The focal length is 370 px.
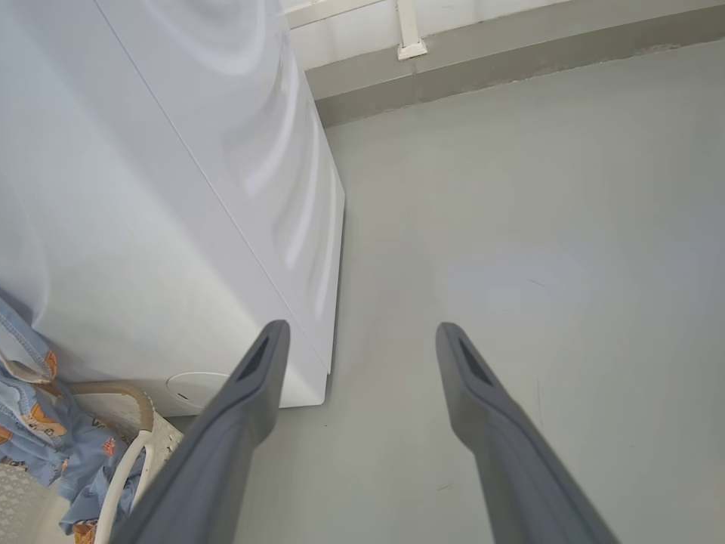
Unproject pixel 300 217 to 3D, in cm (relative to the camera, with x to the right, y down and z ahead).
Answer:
(-7.0, -6.1, 42.2)

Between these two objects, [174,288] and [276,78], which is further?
[276,78]

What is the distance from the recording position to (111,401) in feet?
1.243

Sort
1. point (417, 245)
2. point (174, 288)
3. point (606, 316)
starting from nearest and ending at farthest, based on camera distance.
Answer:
point (174, 288)
point (606, 316)
point (417, 245)

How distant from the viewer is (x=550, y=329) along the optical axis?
1.322ft

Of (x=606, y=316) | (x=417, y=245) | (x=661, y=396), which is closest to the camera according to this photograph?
(x=661, y=396)

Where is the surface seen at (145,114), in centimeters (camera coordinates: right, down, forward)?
(-11.6, -8.5, 19.3)

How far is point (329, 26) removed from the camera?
847 millimetres

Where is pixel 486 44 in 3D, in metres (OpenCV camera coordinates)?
(0.267, -0.488, 0.793)

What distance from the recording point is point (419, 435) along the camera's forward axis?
0.371 metres

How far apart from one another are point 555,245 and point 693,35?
624 mm

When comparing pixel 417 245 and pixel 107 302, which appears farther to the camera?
pixel 417 245

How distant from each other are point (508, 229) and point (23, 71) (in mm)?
506

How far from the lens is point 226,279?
0.253m

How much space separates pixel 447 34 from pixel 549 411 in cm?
89.0

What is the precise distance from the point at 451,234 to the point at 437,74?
1.417 feet

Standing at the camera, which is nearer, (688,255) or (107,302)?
(107,302)

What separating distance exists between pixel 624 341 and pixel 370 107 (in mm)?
676

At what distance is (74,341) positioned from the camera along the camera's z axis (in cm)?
31.9

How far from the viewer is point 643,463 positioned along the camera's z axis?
0.993ft

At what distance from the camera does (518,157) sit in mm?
610

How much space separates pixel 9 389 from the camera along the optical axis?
29.7 centimetres

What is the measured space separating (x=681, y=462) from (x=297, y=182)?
1.435 feet
